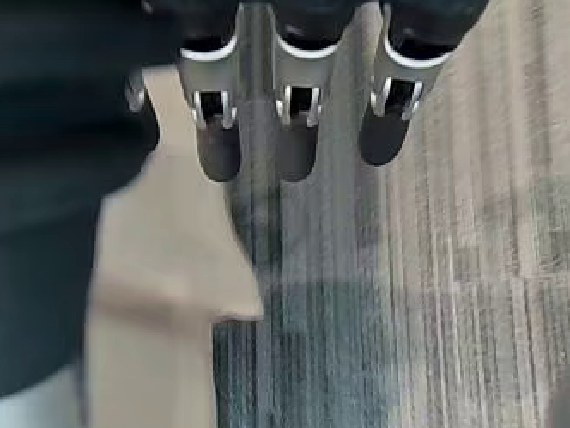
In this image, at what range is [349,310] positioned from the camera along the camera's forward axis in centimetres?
64.0

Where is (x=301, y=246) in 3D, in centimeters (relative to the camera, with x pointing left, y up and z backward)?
(-2.2, -4.3, -68.0)

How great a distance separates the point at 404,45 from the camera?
0.132 metres

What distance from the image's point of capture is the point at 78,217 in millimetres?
54

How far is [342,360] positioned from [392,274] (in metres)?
0.122

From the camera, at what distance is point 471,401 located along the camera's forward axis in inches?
22.29

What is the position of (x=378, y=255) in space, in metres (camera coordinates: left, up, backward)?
(-0.116, -0.051, -0.642)

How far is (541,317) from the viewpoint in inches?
22.11

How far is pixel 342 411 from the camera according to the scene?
2.014ft

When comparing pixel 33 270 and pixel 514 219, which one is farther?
pixel 514 219

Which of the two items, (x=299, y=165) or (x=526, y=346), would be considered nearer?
(x=299, y=165)

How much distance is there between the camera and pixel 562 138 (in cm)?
59.6

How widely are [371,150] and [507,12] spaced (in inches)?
21.78

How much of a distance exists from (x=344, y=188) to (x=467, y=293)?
0.652 ft

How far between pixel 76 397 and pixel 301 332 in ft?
2.001

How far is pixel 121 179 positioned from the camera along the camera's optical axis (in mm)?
59

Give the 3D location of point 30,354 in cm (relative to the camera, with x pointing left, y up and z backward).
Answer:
(2.7, -1.5, -5.2)

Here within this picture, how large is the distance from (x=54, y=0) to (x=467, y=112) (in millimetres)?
644

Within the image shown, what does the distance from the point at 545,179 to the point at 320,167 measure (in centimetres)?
26.0

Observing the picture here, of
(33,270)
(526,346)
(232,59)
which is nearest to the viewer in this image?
(33,270)

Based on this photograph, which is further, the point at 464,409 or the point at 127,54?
the point at 464,409

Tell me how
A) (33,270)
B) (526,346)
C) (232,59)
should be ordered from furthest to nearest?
1. (526,346)
2. (232,59)
3. (33,270)

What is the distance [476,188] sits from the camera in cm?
61.8
